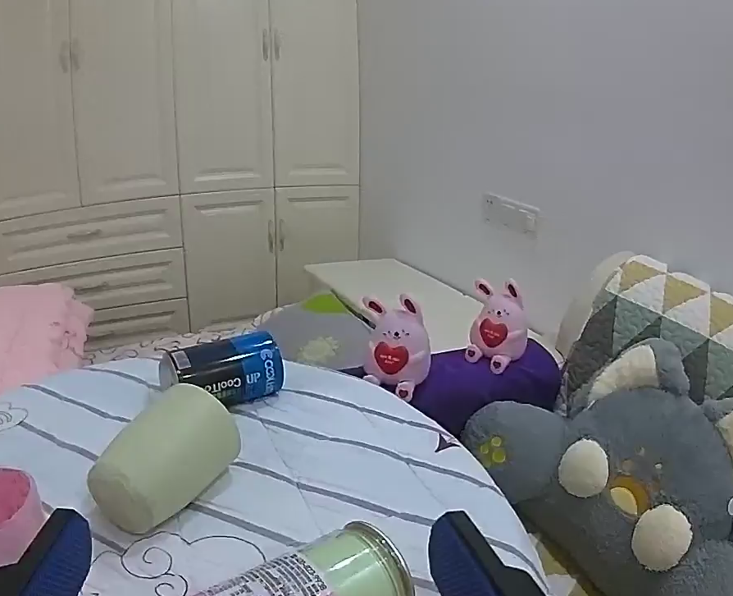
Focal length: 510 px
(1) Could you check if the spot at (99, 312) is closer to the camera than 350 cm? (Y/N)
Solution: Y.
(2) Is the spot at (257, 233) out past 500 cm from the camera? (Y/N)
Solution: N.
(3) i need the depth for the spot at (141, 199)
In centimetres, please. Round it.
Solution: 178 cm.
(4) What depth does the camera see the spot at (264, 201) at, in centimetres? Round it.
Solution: 202 cm.
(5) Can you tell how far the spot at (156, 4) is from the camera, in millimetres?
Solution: 1587 mm.
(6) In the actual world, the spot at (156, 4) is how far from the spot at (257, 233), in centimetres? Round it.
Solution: 104 cm.
